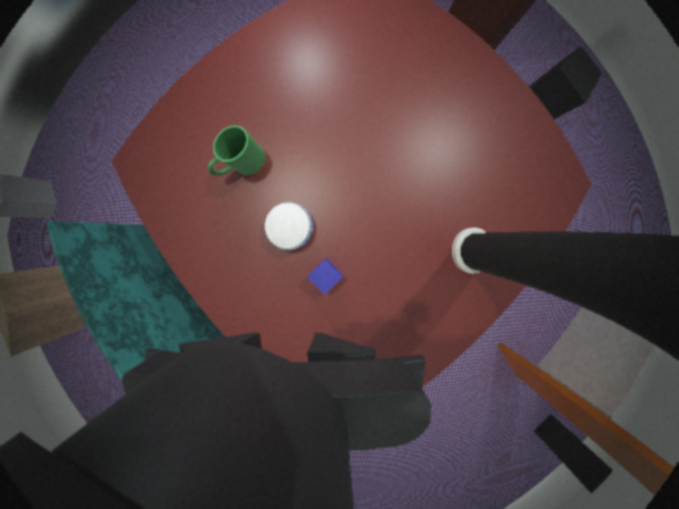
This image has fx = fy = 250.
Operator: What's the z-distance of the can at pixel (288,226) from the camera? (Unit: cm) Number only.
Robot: 42.1
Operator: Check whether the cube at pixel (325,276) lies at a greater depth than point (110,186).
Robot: no
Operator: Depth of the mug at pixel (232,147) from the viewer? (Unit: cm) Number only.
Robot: 41.3
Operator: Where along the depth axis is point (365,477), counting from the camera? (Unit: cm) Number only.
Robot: 153.0
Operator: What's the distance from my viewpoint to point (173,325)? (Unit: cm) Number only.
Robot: 63.9
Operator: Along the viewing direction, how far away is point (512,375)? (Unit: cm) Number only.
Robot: 145.2
